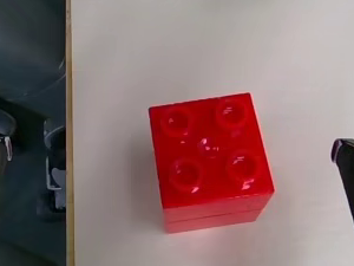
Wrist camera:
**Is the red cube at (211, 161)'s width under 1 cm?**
No.

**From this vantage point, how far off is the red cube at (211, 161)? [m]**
It's about 0.128 m away.

